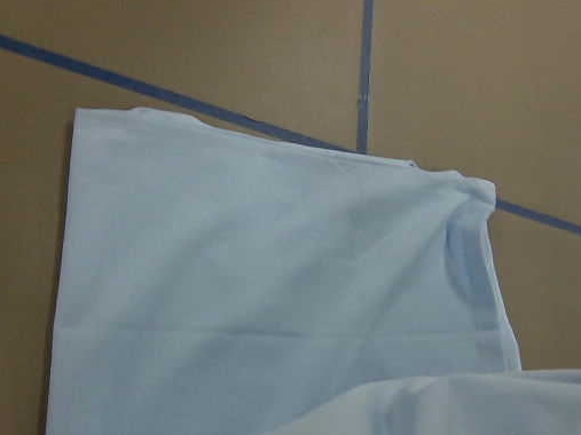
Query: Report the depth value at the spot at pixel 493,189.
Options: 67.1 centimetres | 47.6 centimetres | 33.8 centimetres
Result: 47.6 centimetres
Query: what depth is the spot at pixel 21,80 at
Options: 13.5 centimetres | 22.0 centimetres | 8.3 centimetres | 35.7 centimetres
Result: 35.7 centimetres
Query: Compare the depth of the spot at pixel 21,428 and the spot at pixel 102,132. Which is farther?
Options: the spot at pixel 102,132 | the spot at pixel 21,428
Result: the spot at pixel 102,132
